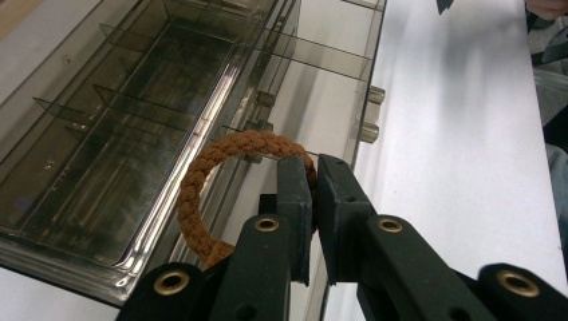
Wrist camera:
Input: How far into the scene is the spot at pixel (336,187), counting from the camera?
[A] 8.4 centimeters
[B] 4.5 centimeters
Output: [A]
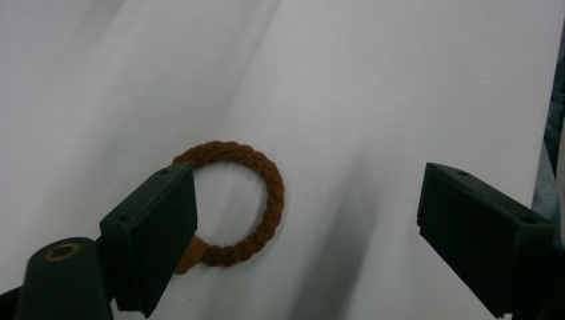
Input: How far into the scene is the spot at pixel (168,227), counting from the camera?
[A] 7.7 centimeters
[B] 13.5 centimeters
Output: [A]
